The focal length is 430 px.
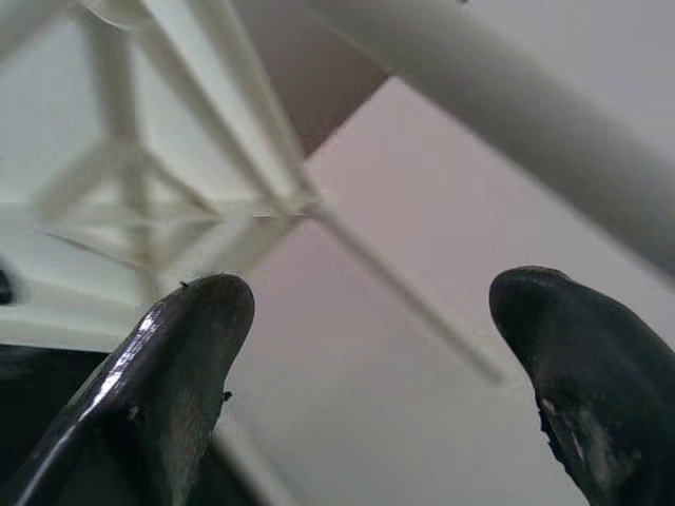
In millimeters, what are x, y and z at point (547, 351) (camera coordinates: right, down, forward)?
(39, 20, 79)

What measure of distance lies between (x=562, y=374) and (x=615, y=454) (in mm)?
14

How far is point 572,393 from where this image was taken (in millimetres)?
71

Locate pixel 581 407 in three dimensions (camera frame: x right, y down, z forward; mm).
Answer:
(40, 26, 69)

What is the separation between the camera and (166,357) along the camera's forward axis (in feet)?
0.213

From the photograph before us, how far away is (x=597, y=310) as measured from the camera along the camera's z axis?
0.233ft

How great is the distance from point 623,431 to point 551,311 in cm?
2.4

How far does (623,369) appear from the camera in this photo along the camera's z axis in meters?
0.063

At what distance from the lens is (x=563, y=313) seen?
7.6 centimetres

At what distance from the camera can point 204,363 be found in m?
0.075

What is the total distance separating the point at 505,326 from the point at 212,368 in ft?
0.208

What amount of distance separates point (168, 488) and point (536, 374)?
0.068 meters

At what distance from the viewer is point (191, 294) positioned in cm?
7.9

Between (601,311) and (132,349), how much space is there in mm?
76

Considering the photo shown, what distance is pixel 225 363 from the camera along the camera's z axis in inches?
3.39

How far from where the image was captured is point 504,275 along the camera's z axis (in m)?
0.097

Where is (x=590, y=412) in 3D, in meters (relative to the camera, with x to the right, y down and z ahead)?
(0.040, 0.026, 0.067)
